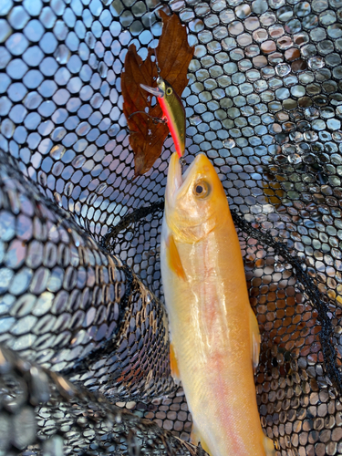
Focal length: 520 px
the maple leaf seen at 143,100 length estimate	10.7 cm
approx. length of the fishing lure seen at 171,111	4.8 cm
the fishing lure seen at 171,111 - width	1.3 cm
